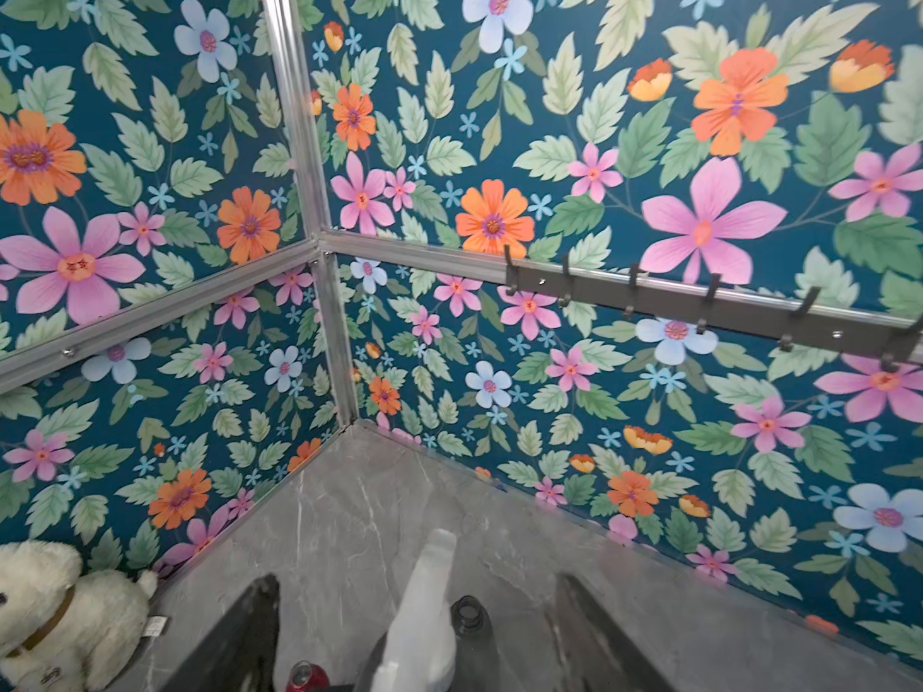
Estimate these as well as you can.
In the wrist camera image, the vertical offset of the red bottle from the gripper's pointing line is 38.4 cm down.
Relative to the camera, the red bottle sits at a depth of 44.4 cm.
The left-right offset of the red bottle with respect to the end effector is 10.4 cm to the left.
